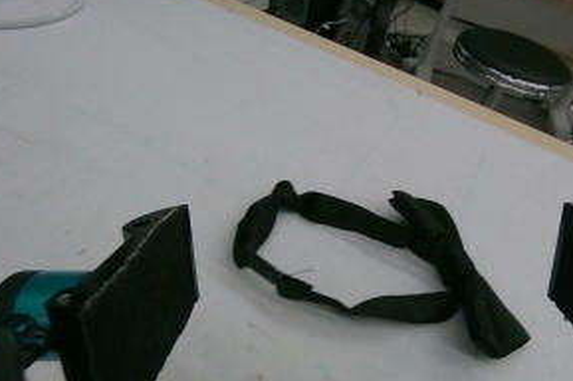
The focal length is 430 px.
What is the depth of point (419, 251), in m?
0.23
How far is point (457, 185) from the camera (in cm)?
28.9
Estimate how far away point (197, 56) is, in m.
0.34
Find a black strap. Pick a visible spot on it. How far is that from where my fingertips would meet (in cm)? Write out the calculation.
Where the fingertips would meet: pixel (360, 234), depth ≈ 11.2 cm
Black strap: pixel (427, 235), depth ≈ 22.5 cm
Ahead = object depth - fingertip depth = 22.5 - 11.2 = 11.3 cm
Right of the fingertips ≈ 4.3 cm
Down from the fingertips ≈ 0.7 cm
Straight-line distance = √(ahead² + right² + down²) = √(11.3² + 4.3² + 0.7²) = 12.1 cm
